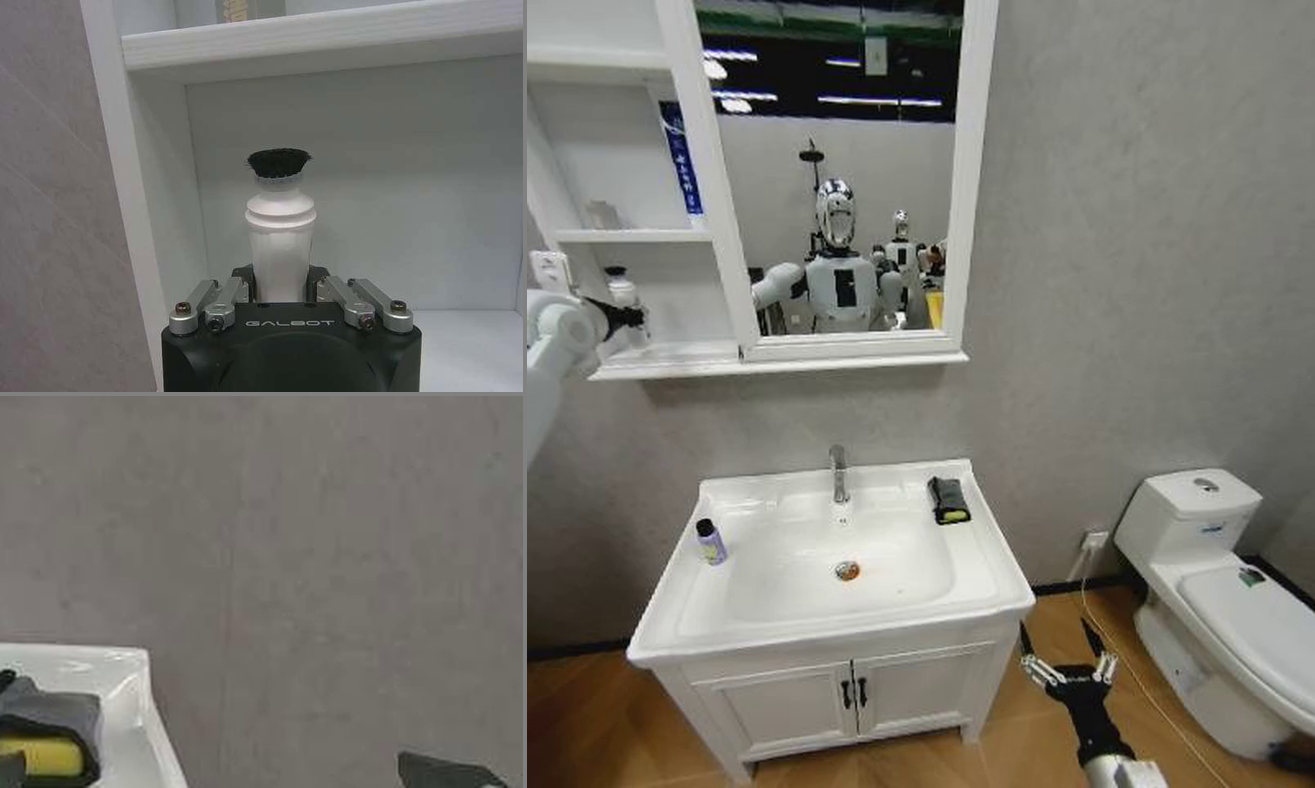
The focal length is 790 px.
what's the real distance pixel (200, 778) to pixel (147, 555)
[a] 94 mm
[b] 229 mm
[c] 147 mm
[b]

How much distance separates the camera from pixel (459, 577)?
[a] 209 mm
[b] 414 mm
[c] 822 mm
[d] 1630 mm
[c]

distance camera pixel (200, 778)
[a] 3483 mm
[b] 782 mm
[c] 1651 mm
[d] 7350 mm
[b]

How much distance separates the camera from pixel (208, 463)?
[a] 383 mm
[b] 1460 mm
[c] 748 mm
[d] 196 mm
[c]

distance from camera to pixel (147, 555)?
[a] 319 mm
[b] 209 mm
[c] 743 mm
[d] 487 mm
[c]

In this photo, does pixel (57, 463) lie less than 2000 mm from the point the shot was taken from?
[a] No
[b] Yes
[b]

